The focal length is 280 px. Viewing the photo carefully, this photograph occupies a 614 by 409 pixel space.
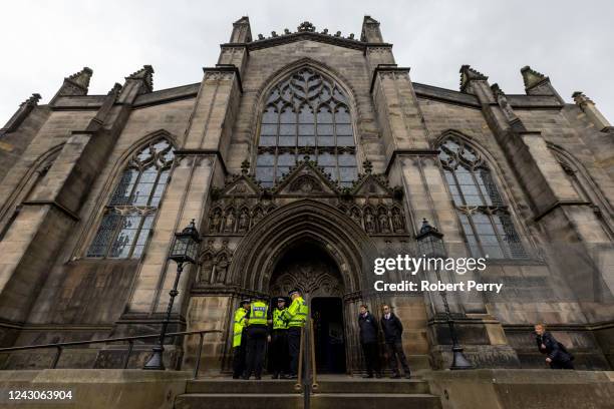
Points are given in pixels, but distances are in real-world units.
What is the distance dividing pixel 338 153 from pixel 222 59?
7.95 metres

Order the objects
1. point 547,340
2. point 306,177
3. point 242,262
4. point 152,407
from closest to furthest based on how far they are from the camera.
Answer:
1. point 152,407
2. point 547,340
3. point 242,262
4. point 306,177

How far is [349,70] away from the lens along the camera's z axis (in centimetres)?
1487

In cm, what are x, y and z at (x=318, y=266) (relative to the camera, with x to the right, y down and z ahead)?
(38, 205, 928)

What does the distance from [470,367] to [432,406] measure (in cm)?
127

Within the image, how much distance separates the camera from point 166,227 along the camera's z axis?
26.3 ft

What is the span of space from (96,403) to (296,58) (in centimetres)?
1606

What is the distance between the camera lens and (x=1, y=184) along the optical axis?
11273mm

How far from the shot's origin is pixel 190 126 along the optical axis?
10.6 meters

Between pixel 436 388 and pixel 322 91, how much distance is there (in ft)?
43.2

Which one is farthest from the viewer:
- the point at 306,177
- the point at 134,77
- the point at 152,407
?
the point at 134,77

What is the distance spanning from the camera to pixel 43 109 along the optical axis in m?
13.7

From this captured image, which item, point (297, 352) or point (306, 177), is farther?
point (306, 177)

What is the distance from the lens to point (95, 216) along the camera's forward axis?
10.1 meters

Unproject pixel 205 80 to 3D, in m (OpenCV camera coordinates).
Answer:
(-4.48, -5.45, 12.27)

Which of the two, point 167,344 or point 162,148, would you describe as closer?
point 167,344

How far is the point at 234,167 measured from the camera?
1093cm

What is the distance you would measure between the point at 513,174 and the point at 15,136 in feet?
70.3

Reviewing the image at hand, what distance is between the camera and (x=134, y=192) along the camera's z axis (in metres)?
11.0

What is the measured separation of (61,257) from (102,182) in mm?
3162

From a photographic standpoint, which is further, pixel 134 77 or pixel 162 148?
pixel 134 77

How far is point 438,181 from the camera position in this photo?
29.6 ft

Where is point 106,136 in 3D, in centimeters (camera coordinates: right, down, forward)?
(-844, -285, 1175)
